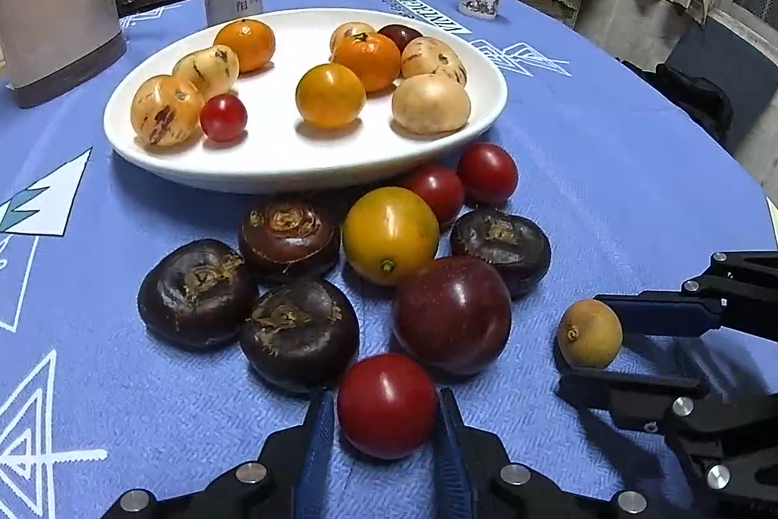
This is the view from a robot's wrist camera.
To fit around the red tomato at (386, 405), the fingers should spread 3 cm.
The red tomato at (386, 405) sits 11 cm from the camera.
